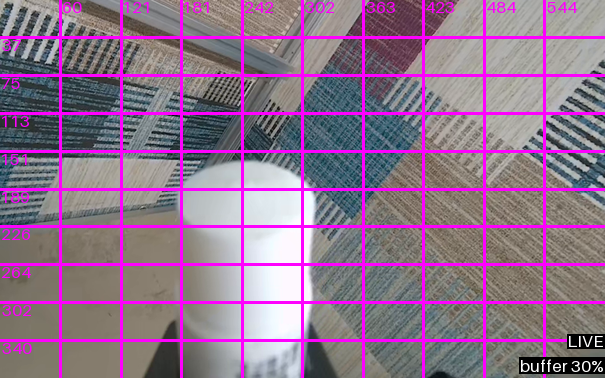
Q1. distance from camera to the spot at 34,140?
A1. around 48.5cm

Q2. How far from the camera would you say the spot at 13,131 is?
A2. around 45.0cm

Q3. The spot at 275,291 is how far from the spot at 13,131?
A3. around 54.9cm

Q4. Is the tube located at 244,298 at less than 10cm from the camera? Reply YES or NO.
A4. YES

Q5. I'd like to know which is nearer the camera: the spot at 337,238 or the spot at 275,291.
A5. the spot at 275,291

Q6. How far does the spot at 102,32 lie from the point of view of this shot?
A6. around 45.0cm

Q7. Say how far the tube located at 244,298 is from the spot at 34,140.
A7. around 56.7cm

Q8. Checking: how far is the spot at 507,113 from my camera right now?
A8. around 62.0cm

